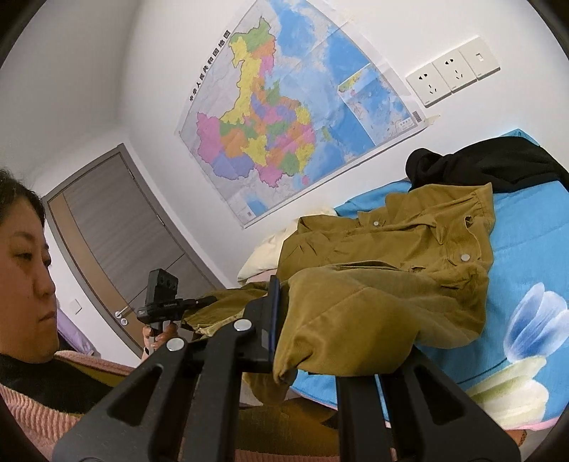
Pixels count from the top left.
How far back from the lens is pixel (110, 293)?
=> 1134 mm
Checking: how far is pixel (426, 70) from my camera right now?
=> 283 mm
Determine whether pixel (305, 294) or pixel (137, 326) is closer to the camera.
=> pixel (305, 294)
How far are pixel (219, 297) and pixel (305, 294) from each other?
=> 356 mm
